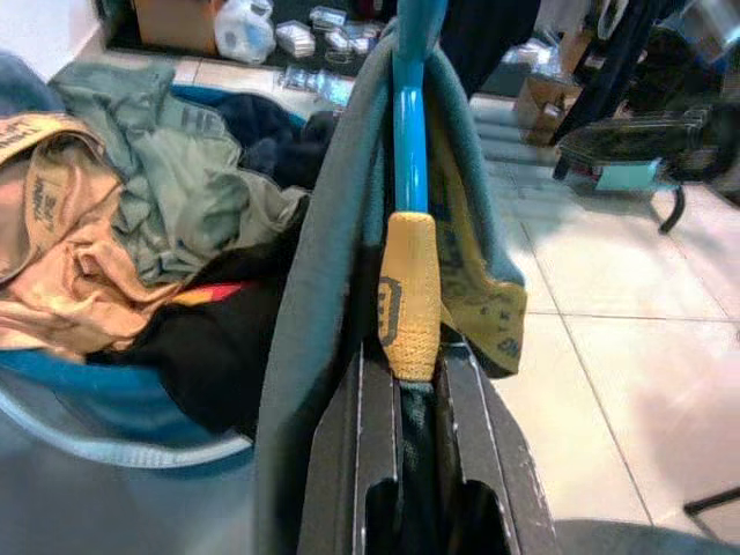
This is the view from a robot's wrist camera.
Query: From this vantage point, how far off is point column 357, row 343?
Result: 0.100 metres
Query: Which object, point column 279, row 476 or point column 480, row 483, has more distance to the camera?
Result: point column 279, row 476
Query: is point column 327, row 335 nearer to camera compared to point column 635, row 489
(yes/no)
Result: yes
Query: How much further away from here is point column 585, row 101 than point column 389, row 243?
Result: 1.192 metres
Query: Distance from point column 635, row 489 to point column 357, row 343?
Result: 1.131 metres
